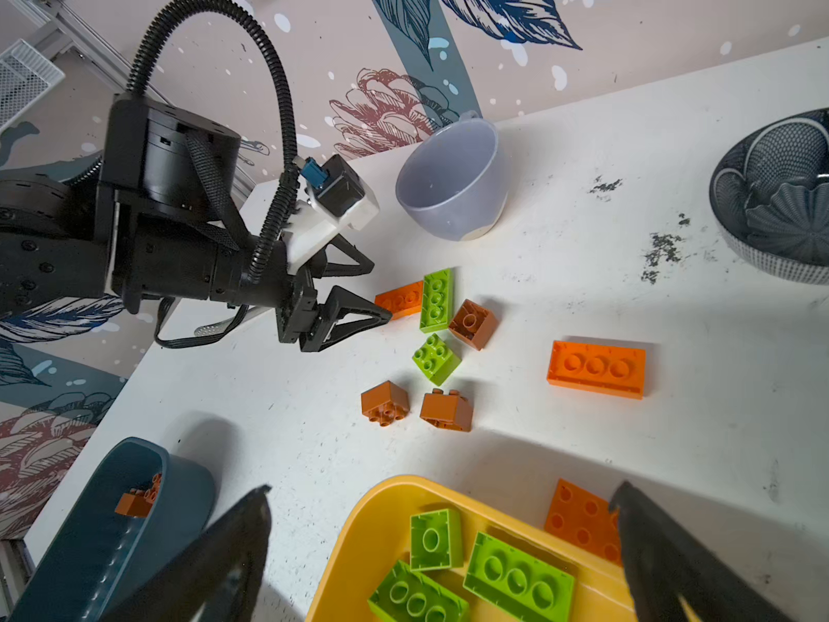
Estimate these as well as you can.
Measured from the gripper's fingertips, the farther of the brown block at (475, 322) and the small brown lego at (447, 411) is the brown block.
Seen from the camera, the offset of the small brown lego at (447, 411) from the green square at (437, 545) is 0.01 m right, 0.07 m up and 0.04 m forward.
